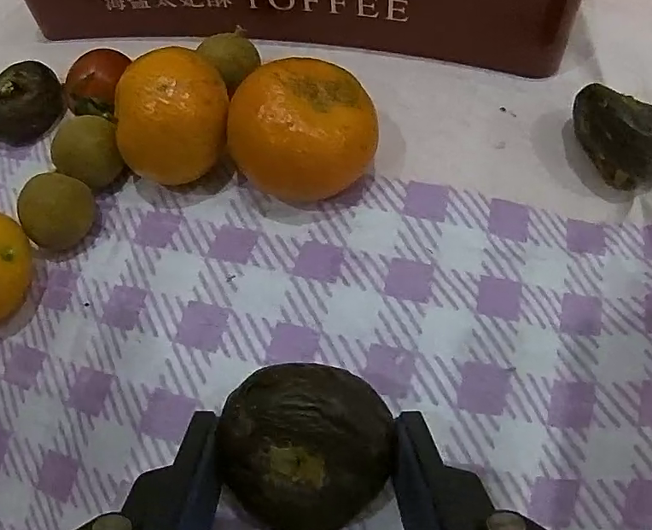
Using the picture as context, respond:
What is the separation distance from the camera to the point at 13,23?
21.4cm

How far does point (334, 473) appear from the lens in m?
0.098

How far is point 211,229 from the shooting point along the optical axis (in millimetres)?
148

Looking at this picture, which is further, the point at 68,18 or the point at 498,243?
the point at 68,18

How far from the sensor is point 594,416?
11.8 centimetres

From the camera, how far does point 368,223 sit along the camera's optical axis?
0.148 metres

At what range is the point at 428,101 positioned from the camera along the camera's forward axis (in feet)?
0.564

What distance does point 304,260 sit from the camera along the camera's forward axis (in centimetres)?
14.2

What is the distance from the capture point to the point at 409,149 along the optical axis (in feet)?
0.529

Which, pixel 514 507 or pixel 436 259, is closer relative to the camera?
pixel 514 507

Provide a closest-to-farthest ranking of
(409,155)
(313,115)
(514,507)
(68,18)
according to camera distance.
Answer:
(514,507), (313,115), (409,155), (68,18)

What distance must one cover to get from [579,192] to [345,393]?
0.103 m

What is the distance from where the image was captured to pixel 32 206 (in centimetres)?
13.4

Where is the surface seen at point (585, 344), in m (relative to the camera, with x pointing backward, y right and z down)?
(-0.128, 0.070, 0.021)

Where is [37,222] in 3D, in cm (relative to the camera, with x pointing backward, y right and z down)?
(-13.5, -8.3, -1.3)

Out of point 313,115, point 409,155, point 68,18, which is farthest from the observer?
point 68,18

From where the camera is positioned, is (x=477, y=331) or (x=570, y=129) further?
(x=570, y=129)

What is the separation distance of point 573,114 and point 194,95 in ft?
0.393

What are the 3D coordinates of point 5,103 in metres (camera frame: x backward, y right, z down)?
(-0.158, -0.115, -0.060)

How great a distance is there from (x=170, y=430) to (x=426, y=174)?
0.338ft

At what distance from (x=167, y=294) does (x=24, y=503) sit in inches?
2.75

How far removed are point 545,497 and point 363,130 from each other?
0.104m

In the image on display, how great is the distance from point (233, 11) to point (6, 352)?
14.3 centimetres
